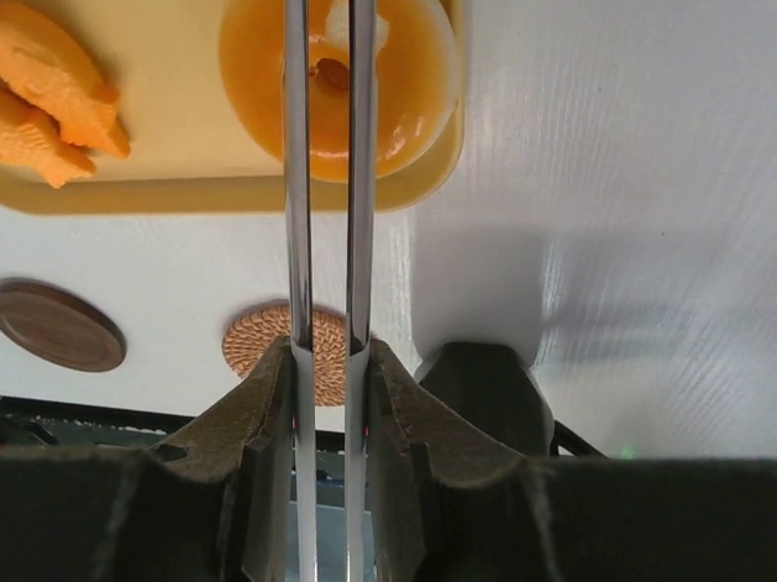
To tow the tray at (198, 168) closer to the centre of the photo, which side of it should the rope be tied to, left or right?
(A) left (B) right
(B)
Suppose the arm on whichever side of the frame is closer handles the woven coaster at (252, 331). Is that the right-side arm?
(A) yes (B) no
(B)
